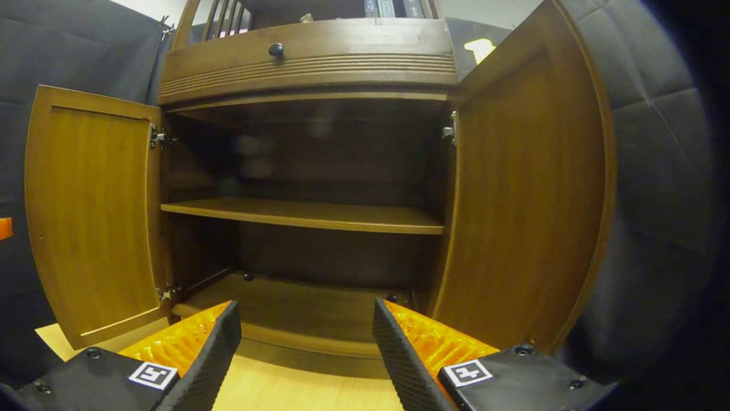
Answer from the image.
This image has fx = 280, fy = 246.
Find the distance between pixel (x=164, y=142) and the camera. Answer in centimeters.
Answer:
40.8 centimeters
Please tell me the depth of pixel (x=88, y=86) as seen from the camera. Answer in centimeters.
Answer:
55.3 centimeters
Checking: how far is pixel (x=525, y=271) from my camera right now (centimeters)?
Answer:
18.3 centimeters
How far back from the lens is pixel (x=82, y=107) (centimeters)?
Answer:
21.6 centimeters
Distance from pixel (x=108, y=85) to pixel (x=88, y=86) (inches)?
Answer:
4.6 inches
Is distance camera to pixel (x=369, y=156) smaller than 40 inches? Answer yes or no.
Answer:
yes
